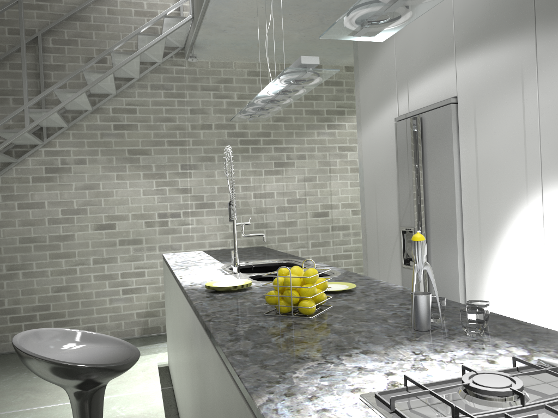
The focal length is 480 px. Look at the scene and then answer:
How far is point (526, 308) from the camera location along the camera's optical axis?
2753 millimetres

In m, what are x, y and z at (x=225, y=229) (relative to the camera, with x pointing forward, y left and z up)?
(5.45, 0.60, -0.23)

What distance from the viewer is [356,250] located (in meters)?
5.91

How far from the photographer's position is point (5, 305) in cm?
481

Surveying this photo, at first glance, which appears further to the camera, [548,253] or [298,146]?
[298,146]

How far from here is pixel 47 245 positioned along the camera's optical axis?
4923 mm

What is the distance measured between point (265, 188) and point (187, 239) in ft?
3.47

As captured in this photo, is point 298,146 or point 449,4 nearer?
point 449,4

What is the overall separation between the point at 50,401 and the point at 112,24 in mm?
3713

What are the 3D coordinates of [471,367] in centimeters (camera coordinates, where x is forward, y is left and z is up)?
(109, -44, -36)

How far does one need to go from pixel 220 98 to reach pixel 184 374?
11.7 ft

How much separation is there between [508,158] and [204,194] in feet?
11.0

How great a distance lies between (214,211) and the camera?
17.8 ft

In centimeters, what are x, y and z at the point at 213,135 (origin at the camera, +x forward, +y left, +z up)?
(541, 73, 83)

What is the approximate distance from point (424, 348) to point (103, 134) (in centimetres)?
458

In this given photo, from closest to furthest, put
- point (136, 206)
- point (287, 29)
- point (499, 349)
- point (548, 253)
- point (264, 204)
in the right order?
point (499, 349) → point (548, 253) → point (287, 29) → point (136, 206) → point (264, 204)

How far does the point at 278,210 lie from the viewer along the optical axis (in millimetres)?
5625

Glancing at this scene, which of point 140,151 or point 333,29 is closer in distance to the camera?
point 333,29

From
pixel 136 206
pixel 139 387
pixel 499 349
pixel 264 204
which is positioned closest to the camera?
pixel 499 349

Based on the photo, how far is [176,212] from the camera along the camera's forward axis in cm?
529

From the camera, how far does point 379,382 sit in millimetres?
1031

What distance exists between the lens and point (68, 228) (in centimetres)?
498

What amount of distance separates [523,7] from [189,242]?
385 centimetres
